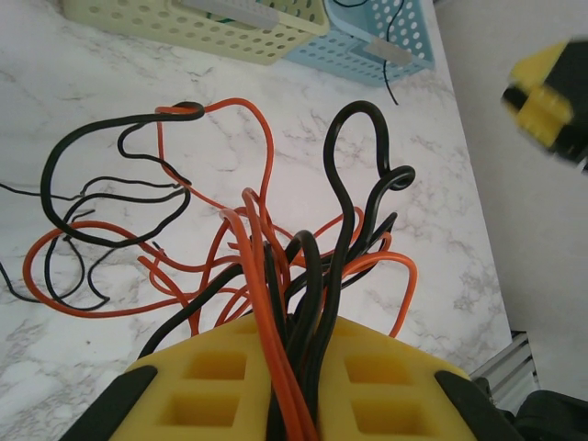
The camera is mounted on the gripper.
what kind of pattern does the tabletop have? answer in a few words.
grey marble-like veining on white
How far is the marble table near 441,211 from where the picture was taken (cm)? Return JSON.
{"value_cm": 56}
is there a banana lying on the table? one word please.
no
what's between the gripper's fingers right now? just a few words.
a bunch of red and black cables
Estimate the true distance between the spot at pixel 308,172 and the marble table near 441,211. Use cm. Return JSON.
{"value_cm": 28}
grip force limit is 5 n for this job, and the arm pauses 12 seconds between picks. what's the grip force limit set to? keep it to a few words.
5 n
